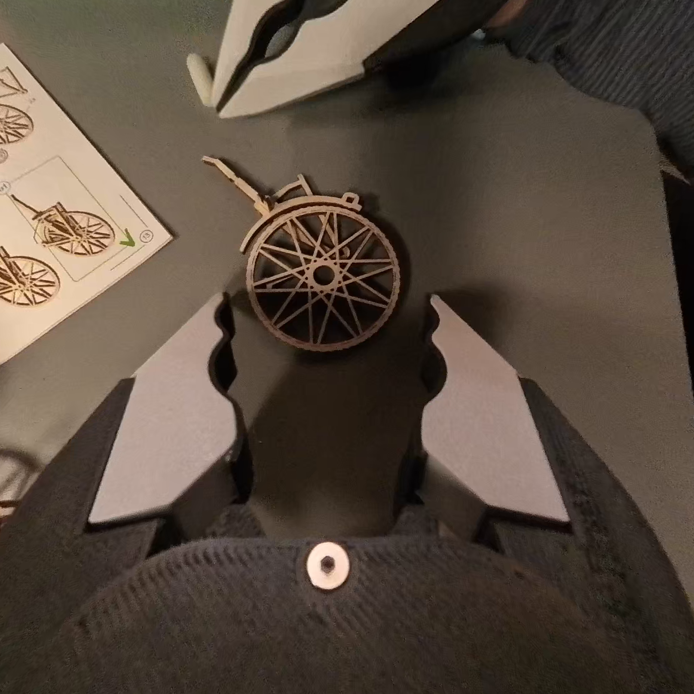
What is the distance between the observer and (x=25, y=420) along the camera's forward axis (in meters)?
0.134

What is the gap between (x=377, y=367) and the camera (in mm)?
146

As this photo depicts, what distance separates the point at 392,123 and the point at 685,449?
0.193m

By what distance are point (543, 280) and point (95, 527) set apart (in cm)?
17.6

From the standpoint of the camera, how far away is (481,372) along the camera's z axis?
9.3cm

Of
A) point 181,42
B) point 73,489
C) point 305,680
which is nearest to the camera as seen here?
point 305,680

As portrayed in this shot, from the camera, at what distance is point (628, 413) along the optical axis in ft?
0.482

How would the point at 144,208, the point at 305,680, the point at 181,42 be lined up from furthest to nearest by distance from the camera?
1. the point at 181,42
2. the point at 144,208
3. the point at 305,680

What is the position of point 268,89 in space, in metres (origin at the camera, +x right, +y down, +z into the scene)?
(-0.032, -0.106, 0.135)

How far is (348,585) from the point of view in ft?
0.168

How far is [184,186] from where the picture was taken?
0.161 meters

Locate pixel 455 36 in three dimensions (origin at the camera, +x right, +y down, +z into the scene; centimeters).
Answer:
(4.0, -11.4, 12.3)

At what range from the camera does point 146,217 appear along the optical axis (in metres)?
0.156

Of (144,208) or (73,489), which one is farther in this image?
(144,208)

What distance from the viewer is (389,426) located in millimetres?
141

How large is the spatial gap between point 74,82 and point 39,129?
1.33 inches

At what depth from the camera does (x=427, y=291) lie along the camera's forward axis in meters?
0.155

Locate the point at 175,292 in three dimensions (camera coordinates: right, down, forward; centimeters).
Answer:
(-7.6, -2.5, 14.9)

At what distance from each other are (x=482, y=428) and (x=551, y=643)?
38 millimetres

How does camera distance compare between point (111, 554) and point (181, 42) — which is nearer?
point (111, 554)

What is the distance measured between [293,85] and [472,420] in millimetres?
142

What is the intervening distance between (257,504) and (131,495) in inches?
3.04

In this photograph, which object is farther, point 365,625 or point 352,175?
point 352,175
